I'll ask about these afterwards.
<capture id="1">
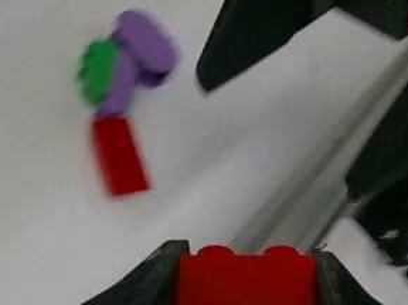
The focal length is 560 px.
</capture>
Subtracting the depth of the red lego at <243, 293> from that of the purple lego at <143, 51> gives 36.3 cm.
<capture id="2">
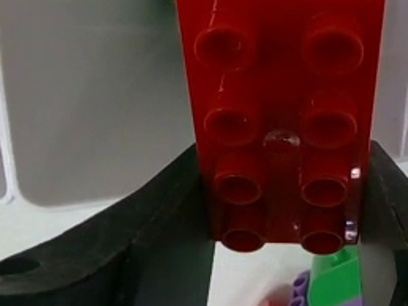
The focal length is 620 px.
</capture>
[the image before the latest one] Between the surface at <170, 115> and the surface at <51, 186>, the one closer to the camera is the surface at <51, 186>.
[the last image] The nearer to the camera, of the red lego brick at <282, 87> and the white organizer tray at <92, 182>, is the red lego brick.
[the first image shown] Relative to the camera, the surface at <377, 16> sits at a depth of 23.5 cm.
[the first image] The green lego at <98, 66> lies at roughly 46.2 cm from the camera.
